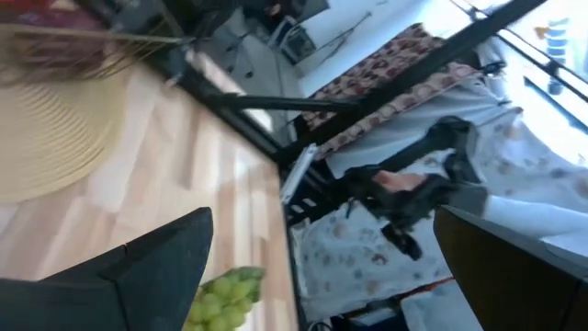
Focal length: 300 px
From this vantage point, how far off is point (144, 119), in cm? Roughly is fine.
43 centimetres.

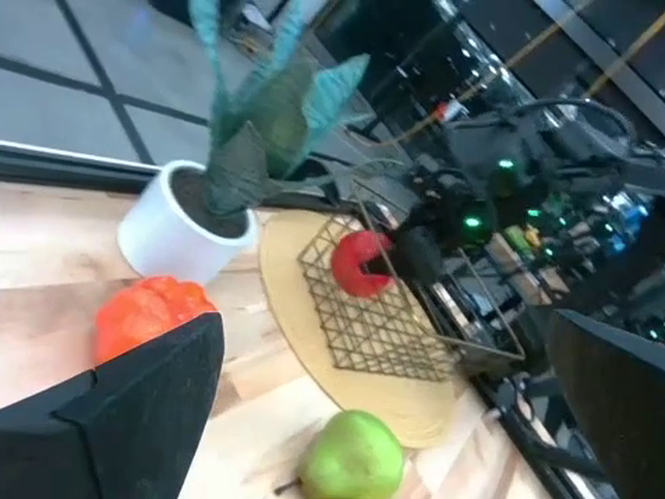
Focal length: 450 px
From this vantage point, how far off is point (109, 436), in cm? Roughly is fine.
6 centimetres.

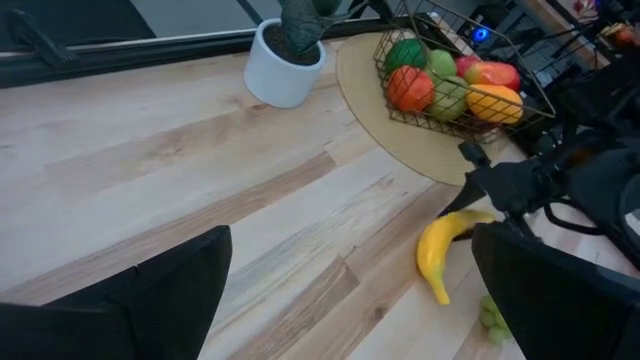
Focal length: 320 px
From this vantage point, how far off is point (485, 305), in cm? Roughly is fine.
42 centimetres.

